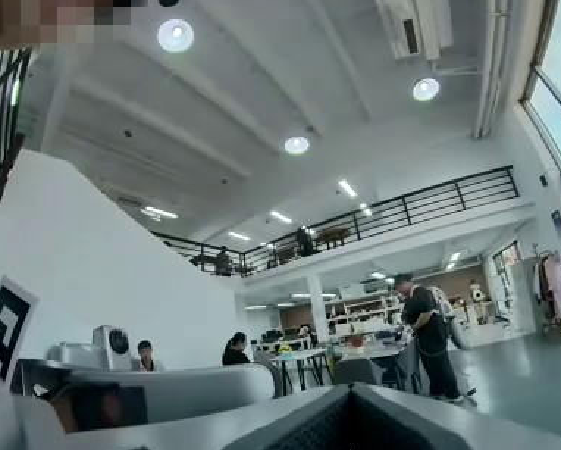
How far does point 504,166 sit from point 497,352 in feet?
12.818

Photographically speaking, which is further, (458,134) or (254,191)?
(254,191)

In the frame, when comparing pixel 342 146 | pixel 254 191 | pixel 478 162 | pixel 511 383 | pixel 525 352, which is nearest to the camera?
pixel 511 383

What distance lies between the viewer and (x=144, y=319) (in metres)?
2.729

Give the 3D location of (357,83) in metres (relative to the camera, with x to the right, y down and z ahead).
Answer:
(1.434, -3.110, 4.355)

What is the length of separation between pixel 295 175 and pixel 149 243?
4.306 metres

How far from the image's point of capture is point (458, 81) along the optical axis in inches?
140.81

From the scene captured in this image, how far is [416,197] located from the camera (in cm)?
433.7

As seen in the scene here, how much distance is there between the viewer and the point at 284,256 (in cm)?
629.4

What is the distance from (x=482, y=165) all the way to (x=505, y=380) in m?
4.436

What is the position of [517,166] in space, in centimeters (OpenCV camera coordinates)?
(455.2, -152.7, 289.5)

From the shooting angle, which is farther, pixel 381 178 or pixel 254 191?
pixel 254 191

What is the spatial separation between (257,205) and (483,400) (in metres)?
6.927

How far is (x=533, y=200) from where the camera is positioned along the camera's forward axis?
250.9 cm

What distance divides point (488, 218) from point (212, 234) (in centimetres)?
810.6

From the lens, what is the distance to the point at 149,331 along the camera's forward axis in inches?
106.76

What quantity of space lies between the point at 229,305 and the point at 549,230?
20.578ft

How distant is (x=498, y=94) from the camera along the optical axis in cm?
268.7

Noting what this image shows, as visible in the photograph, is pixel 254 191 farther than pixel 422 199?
Yes

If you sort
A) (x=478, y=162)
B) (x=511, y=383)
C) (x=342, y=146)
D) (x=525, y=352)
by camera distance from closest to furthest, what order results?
(x=511, y=383) < (x=525, y=352) < (x=478, y=162) < (x=342, y=146)

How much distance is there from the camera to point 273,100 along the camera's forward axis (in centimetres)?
500.0

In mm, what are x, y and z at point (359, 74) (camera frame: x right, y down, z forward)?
(1408, -3226, 4198)

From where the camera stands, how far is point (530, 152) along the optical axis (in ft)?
7.747
